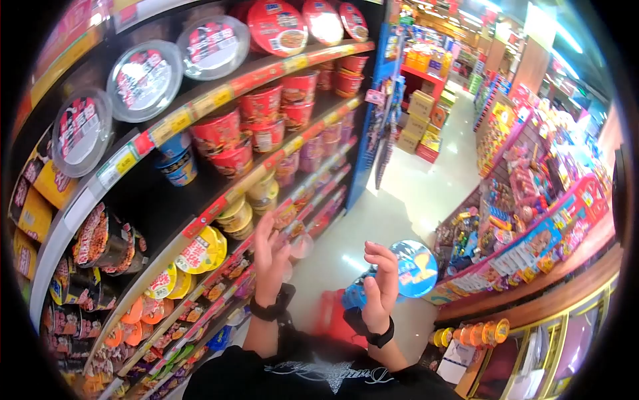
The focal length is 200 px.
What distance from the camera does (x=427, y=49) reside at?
162.2 cm

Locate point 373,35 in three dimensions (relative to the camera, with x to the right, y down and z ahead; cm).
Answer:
(24.0, -68.1, 64.5)

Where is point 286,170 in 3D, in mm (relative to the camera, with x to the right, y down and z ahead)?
(-113, -94, 741)

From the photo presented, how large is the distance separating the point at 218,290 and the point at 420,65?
2.574 metres

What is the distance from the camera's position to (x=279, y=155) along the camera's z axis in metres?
0.624

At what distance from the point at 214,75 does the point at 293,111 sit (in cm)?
32.5

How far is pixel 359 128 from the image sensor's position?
42.41 inches

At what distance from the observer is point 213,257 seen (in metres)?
0.474

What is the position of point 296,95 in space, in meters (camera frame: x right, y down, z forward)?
(-0.061, -0.284, 0.529)

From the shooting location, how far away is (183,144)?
441mm

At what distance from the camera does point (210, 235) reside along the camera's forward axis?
48.6 centimetres

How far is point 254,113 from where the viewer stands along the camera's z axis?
1.556 feet

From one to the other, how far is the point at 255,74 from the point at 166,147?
29.5 cm

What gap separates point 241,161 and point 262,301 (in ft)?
1.158

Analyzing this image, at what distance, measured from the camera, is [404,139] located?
223.4 centimetres

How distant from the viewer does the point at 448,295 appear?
3.454 feet

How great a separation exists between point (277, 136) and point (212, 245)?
1.161ft
